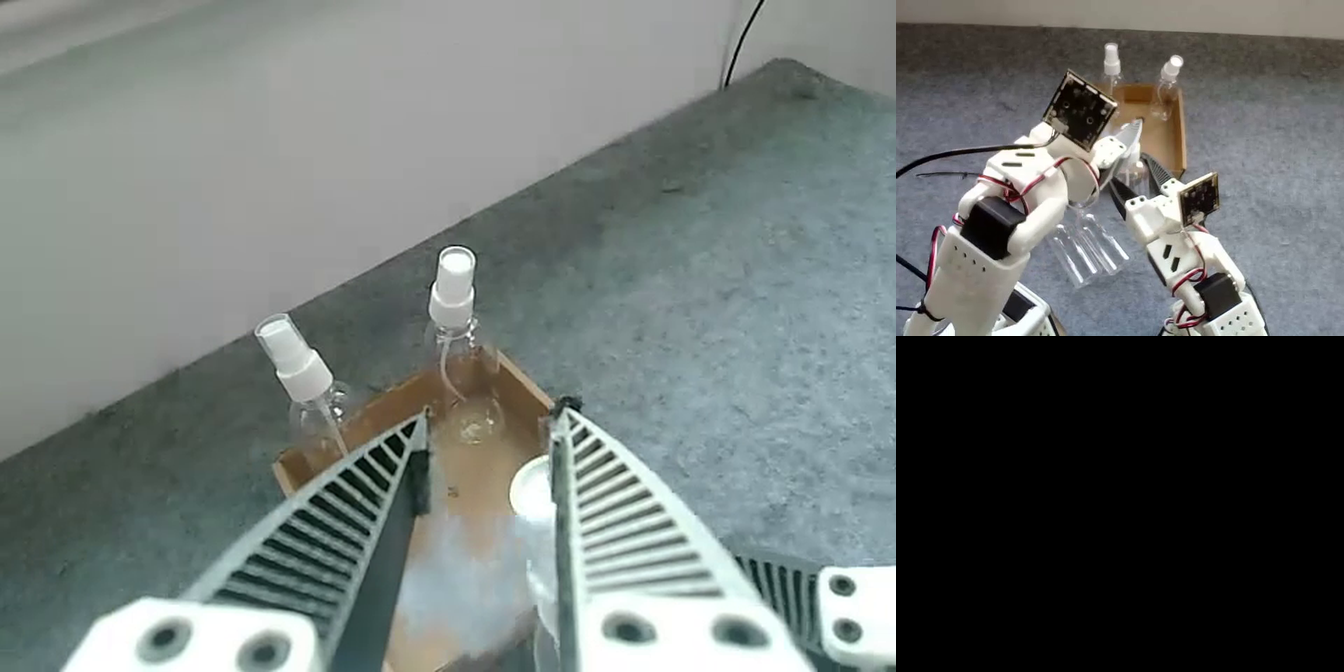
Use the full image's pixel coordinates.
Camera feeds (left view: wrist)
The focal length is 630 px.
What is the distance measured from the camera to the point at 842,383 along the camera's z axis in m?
0.39

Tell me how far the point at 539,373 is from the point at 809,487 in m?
0.17

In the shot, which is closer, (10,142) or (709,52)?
(10,142)

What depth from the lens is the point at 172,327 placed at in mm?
474

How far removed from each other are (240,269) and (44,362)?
5.70 inches

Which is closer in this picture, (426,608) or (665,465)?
(426,608)

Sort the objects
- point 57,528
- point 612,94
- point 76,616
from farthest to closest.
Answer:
point 612,94
point 57,528
point 76,616

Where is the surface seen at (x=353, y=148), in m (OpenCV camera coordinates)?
(-0.070, -0.139, 0.470)

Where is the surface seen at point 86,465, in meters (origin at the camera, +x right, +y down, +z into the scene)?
(-0.253, 0.091, 0.444)

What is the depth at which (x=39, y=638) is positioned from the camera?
1.182ft

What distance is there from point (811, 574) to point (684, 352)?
29.4 centimetres

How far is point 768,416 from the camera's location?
0.38 meters

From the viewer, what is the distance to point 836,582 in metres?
0.14

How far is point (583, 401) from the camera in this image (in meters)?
0.41

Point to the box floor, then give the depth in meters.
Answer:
[476, 484], 0.382 meters

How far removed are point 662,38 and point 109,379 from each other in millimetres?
547

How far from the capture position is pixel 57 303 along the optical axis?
0.42 metres

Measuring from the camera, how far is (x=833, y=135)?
566 mm
